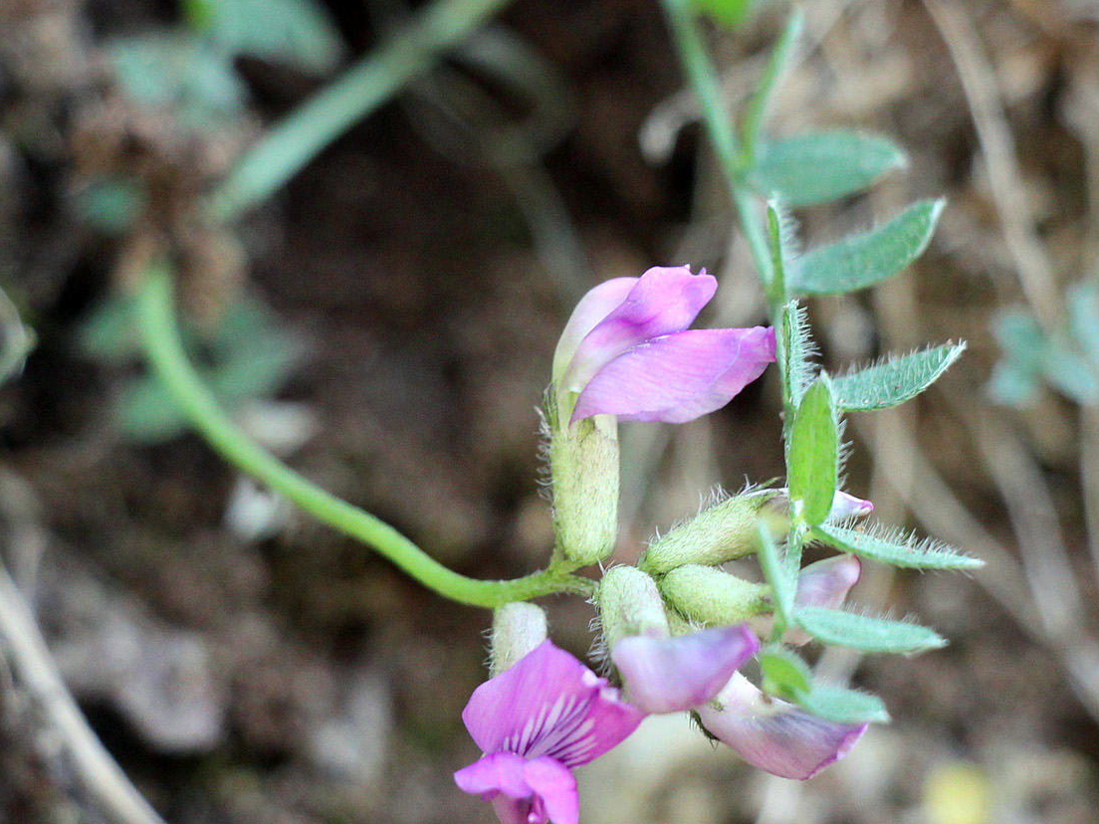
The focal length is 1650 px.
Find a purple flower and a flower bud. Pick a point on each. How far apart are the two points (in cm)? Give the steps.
Purple flower: pixel (652, 350), depth: about 8.1 cm
Flower bud: pixel (775, 730), depth: about 7.7 cm
Difference in the image plane: about 1.9 cm
Depth difference = 8.1 - 7.7 = 0.4 cm
Distance = sqrt(difference in the image plane^2 + depth difference^2) = sqrt(1.9^2 + 0.4^2) = 1.9 cm
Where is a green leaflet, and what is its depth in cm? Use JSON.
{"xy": [895, 548], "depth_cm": 7.6}
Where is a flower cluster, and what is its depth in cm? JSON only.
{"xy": [665, 588], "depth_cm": 7.9}
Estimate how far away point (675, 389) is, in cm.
7.9
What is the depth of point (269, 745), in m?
0.117
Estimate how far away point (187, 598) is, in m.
0.120
